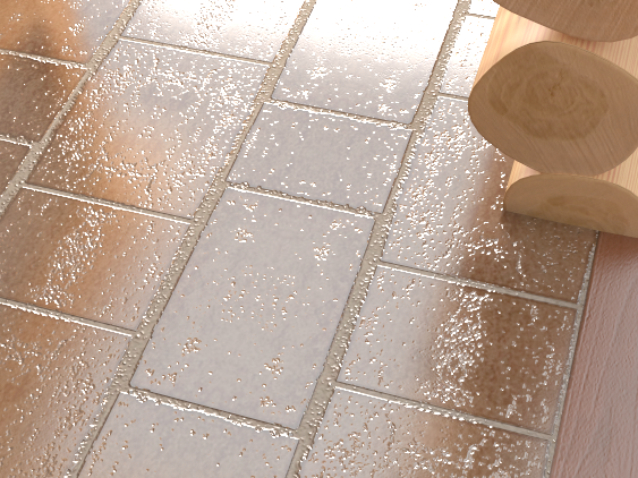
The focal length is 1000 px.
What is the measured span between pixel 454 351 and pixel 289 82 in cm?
84

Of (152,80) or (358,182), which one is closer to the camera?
(358,182)

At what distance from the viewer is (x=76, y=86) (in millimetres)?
2441

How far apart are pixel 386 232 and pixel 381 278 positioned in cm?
12

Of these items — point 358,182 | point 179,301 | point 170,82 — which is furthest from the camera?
point 170,82

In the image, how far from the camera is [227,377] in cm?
190

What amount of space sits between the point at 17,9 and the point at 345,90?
0.91 m

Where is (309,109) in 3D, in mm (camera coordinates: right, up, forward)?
(-21, 300, 2354)

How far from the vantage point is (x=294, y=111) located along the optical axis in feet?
7.72

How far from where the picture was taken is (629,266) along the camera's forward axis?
2.02 meters

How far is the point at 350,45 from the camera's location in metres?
2.49

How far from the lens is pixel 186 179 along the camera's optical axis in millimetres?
2231

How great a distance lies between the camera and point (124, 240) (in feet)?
6.98

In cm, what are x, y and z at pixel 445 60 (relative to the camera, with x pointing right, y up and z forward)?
(30, 43, 244)

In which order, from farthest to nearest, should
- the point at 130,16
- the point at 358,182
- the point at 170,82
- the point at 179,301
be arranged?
the point at 130,16, the point at 170,82, the point at 358,182, the point at 179,301

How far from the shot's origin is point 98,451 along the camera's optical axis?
1809mm

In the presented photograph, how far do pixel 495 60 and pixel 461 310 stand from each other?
48 cm

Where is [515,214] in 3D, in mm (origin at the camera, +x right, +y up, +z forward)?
(412, 51, 2124)

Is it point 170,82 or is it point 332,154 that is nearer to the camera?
point 332,154

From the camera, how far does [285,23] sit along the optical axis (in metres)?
2.56

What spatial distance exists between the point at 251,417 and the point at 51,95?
1.03 m

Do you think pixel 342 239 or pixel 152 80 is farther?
pixel 152 80

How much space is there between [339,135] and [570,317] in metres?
0.68
